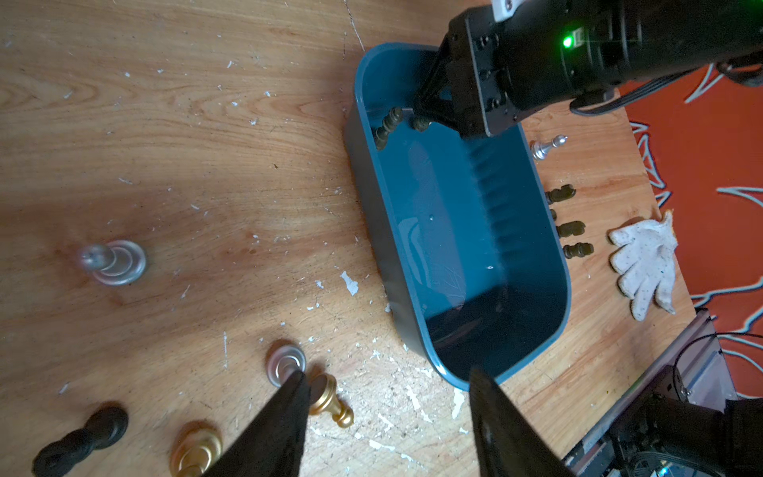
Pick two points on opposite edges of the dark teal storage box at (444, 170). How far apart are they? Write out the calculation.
Physical size ≈ 24.3 cm
Edge pixels: (408, 44), (505, 379)
Size in the image = sqrt((505 - 408)^2 + (379 - 44)^2) = 349 px
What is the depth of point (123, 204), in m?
0.166
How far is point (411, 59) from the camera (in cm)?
21.9
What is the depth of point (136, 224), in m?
0.167
